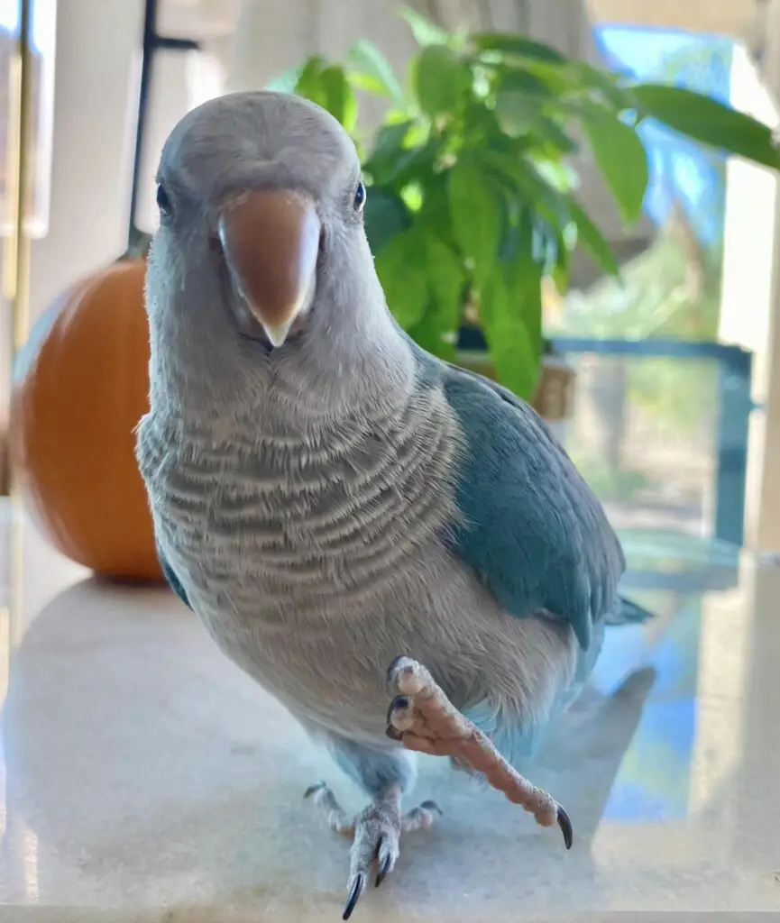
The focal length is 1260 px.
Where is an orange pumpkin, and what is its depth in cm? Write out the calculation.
Location: (88, 423)
Edges: (86, 278), (94, 570)
Size in the image = √((94 − 86)² + (570 − 278)²) = 292 px
Physical size ≈ 12.5 cm
Depth = focal length × physical size ÷ size in the image = 1260 × 12.5 ÷ 292 = 53.9 cm
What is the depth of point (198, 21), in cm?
77.0
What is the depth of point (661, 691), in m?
0.465
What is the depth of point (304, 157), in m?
0.278
